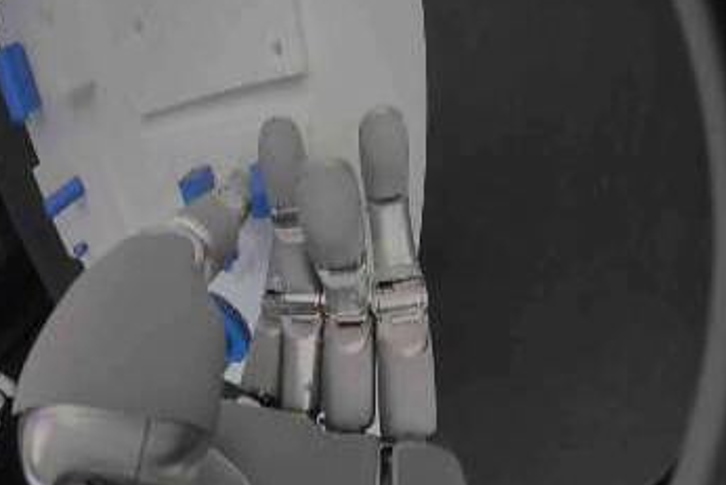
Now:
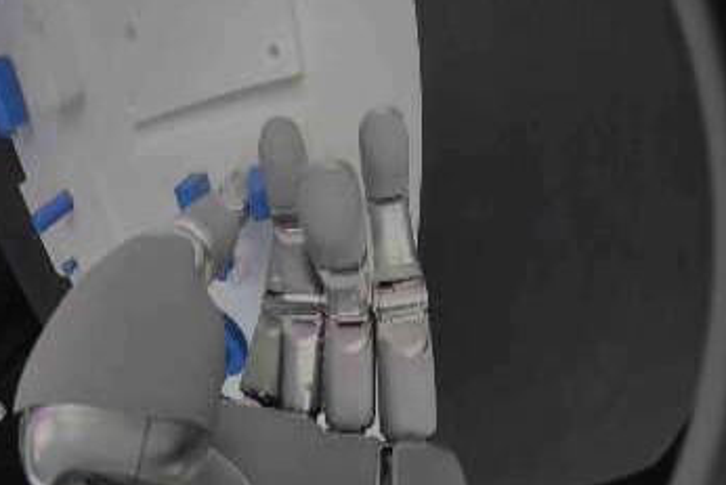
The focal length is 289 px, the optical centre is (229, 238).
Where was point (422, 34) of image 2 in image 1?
[428, 34]
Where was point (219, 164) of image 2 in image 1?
[223, 158]
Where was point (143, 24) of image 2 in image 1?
[150, 18]
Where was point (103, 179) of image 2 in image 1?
[114, 167]
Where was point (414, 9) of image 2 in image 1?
[419, 9]
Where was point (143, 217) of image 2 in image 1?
[152, 205]
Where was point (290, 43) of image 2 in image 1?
[294, 40]
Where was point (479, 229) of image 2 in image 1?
[481, 234]
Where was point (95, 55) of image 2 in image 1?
[105, 47]
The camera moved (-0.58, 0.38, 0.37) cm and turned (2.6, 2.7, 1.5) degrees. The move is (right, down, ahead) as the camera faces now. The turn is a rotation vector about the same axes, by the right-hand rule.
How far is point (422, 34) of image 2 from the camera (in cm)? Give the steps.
In image 1: (428, 34)
Lens distortion: too large to triangulate
Depth by eye ≈ 9.2 cm
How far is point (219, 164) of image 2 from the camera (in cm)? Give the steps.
In image 1: (223, 158)
Lens distortion: too large to triangulate
Depth by eye ≈ 15.5 cm
